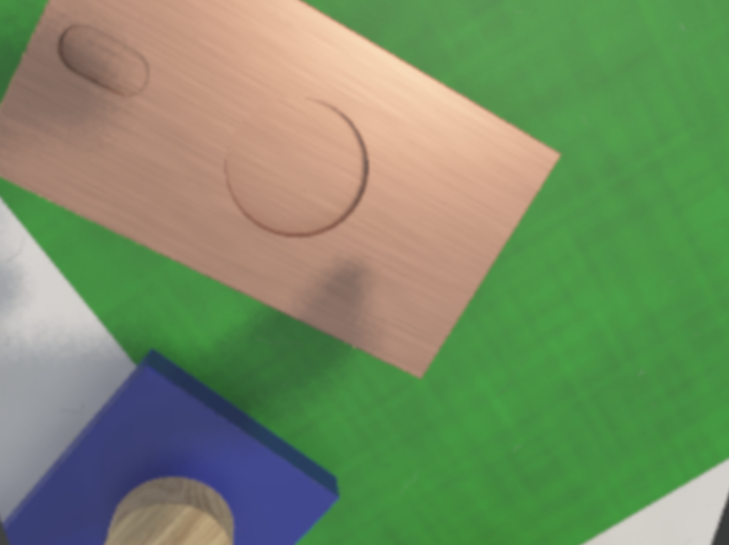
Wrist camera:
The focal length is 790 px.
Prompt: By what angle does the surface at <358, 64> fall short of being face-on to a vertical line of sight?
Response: around 0°

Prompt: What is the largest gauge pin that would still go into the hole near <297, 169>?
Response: around 0.040 m

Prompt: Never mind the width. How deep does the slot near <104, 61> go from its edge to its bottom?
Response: around 0.005 m

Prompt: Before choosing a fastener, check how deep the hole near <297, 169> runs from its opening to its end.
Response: around 0.005 m

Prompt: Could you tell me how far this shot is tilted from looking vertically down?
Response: around 20°

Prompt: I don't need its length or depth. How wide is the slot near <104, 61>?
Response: around 0.013 m

